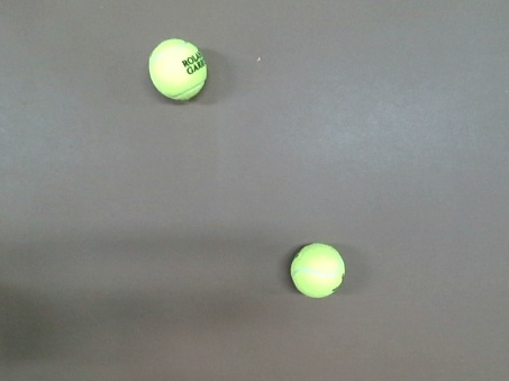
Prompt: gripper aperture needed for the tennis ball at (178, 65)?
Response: Close to 6.5cm.

